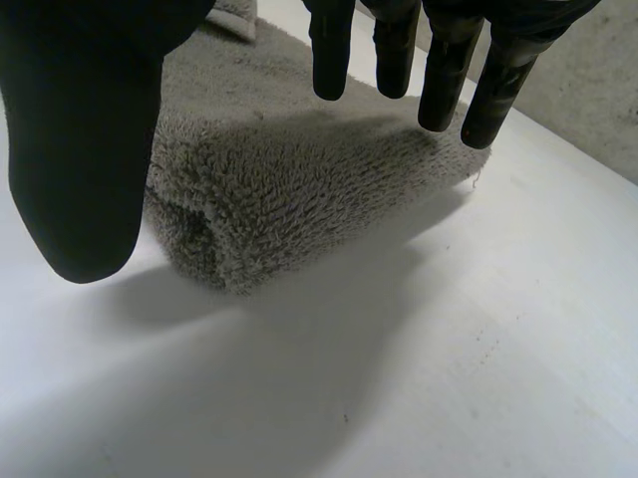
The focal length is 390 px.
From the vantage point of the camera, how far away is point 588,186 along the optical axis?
492 mm

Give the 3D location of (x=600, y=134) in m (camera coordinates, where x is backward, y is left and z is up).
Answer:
(-0.580, -0.426, 0.151)

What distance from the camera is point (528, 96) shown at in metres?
0.629

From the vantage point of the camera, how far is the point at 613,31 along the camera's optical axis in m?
0.542

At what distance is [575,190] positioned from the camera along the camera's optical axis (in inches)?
18.55

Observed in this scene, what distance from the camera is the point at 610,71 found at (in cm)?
55.4

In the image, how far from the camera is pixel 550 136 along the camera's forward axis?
58.3 cm

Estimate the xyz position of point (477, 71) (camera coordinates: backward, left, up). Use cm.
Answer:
(-67.3, -27.9, 28.4)

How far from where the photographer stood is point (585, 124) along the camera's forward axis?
23.20 inches

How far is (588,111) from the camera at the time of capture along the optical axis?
58.2 cm

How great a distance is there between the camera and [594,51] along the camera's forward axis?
56.0cm

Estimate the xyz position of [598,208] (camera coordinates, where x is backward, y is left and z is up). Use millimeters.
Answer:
(-456, -332, 32)
